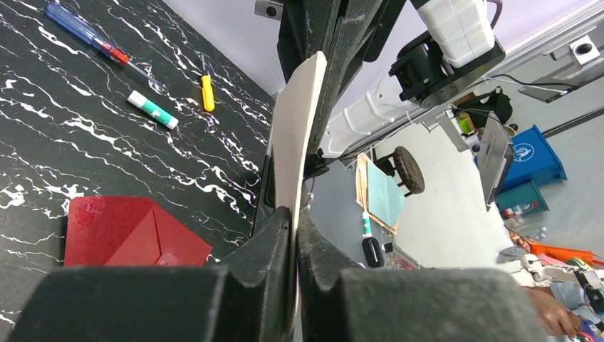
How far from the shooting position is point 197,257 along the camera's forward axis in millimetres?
461

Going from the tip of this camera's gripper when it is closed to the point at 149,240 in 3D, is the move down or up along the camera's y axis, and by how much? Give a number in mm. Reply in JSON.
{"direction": "down", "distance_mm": 73}

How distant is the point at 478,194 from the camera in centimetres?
244.8

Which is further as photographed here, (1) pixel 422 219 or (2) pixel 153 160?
(1) pixel 422 219

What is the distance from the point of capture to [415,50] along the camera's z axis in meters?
0.460

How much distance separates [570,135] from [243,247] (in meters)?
3.320

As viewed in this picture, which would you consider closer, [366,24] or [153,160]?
[366,24]

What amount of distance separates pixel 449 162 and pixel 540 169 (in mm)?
674

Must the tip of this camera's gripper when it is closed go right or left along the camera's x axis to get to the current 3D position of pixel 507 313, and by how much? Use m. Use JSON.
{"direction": "right", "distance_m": 0.024}

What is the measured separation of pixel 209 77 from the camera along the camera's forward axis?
649 millimetres

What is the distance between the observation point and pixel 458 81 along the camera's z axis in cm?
43.5

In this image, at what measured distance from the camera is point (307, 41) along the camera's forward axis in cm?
13.1

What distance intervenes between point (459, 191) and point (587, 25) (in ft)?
6.779

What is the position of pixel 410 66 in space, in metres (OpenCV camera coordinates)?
(0.174, -0.164, 0.468)

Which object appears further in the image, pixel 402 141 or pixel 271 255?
pixel 402 141

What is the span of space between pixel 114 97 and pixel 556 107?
3.387m

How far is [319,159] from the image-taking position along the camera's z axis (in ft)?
2.014

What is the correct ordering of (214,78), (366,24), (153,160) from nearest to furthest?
(366,24) → (153,160) → (214,78)

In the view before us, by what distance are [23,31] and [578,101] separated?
11.542 ft

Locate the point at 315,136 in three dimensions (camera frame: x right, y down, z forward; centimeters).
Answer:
(0.9, -1.7, 14.1)

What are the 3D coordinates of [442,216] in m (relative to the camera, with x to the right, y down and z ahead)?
(1.208, 0.349, 2.533)

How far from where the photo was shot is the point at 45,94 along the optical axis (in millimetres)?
399

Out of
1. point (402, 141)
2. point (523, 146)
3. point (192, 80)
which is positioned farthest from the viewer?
point (402, 141)

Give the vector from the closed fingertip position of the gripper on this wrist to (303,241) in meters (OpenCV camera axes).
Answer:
(0.005, 0.004, -0.051)

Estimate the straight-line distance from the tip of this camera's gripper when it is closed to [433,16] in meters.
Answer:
0.303

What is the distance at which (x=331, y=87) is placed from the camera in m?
0.133

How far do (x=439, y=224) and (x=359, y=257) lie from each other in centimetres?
198.7
